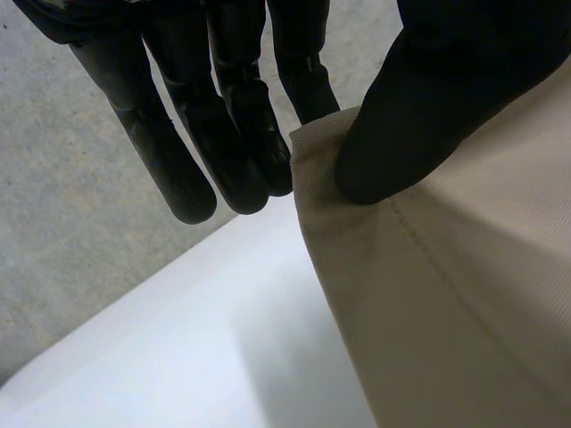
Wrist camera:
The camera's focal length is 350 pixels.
distance to the point at (56, 107) minus distance to the point at (204, 359): 20.5 centimetres
distance to the point at (76, 73) minus distance to the point at (237, 348): 21.4 centimetres
Distance (the point at (62, 290), the point at (85, 234)): 9.1 centimetres
sensor-to-point at (85, 234) distance: 50.9 centimetres
depth reading for the point at (138, 243): 53.5 centimetres
the point at (62, 290) distance from lens: 51.4 centimetres
